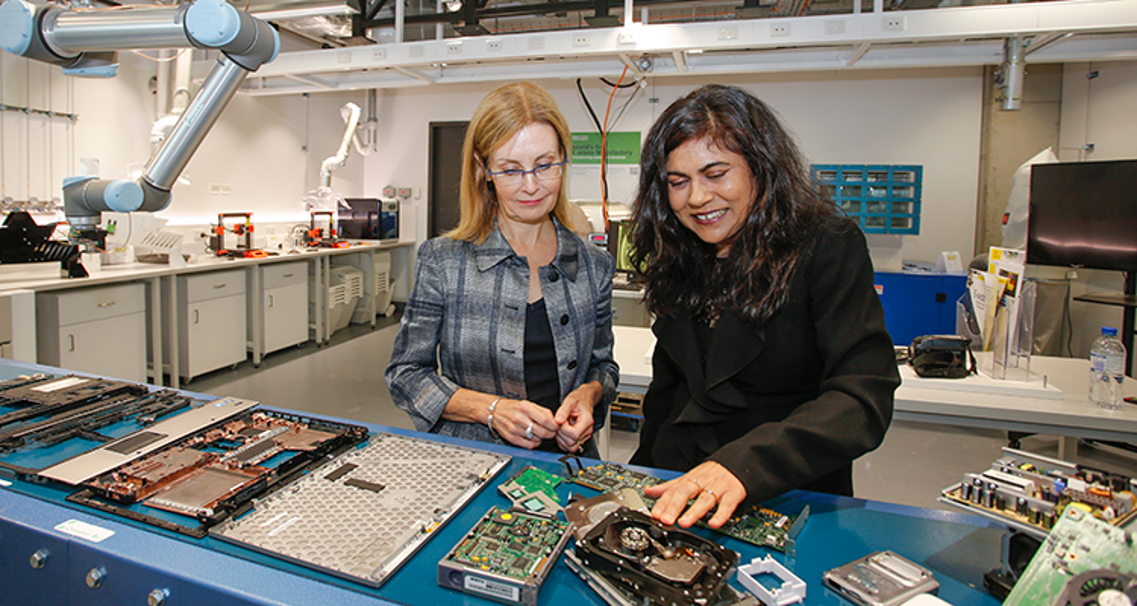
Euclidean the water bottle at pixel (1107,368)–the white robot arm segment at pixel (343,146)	4.02 meters
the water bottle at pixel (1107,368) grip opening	0.08 meters
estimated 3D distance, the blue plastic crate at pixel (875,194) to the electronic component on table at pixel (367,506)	3.38 meters
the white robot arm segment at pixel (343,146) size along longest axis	0.54 meters
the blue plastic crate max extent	0.59 meters
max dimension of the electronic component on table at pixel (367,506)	0.41 meters
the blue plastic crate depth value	3.68 meters
